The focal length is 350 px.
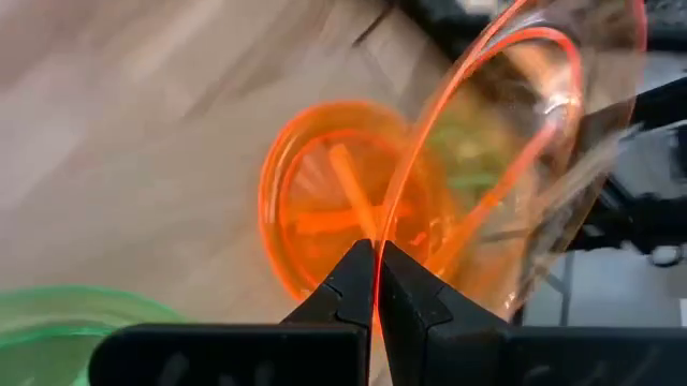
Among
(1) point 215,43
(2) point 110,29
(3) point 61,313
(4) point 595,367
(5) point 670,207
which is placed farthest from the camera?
(5) point 670,207

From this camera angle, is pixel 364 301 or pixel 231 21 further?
pixel 231 21

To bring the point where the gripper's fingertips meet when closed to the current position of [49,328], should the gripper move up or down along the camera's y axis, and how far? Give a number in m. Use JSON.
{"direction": "down", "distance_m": 0.052}

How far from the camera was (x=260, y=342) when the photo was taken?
0.034 meters

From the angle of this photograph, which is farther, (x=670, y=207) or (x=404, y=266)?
(x=670, y=207)

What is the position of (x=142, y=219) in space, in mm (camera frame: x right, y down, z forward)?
(-128, 15, 216)

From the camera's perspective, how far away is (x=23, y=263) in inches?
7.21

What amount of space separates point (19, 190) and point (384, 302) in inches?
8.57

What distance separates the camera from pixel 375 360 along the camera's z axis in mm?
277

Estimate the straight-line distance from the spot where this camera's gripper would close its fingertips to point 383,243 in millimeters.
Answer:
11

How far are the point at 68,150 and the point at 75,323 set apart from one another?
3.92 inches

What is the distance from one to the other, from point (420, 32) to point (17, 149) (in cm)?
37.7

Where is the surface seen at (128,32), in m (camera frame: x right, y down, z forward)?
(-0.150, -0.112, 0.237)

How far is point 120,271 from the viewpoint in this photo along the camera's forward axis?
0.204 meters

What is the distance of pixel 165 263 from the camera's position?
21.8cm

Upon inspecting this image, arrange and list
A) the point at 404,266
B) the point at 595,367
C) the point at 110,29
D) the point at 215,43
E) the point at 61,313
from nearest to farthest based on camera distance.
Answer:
the point at 595,367
the point at 404,266
the point at 61,313
the point at 110,29
the point at 215,43

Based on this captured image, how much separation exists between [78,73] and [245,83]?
106mm

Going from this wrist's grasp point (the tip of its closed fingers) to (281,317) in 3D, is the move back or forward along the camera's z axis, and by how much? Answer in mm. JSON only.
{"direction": "forward", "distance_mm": 138}

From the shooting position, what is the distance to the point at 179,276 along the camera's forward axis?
0.722 ft

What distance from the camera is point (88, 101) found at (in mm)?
215

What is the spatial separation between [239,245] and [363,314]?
199 millimetres

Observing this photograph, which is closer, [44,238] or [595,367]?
[595,367]

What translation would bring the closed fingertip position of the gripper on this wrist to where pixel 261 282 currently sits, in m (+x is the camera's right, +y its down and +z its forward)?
(-0.070, 0.042, 0.136)

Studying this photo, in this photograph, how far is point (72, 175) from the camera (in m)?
0.203

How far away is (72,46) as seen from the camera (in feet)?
0.714

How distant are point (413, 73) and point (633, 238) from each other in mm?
463

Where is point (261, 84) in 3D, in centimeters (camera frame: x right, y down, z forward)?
(-6.9, -9.1, 28.1)
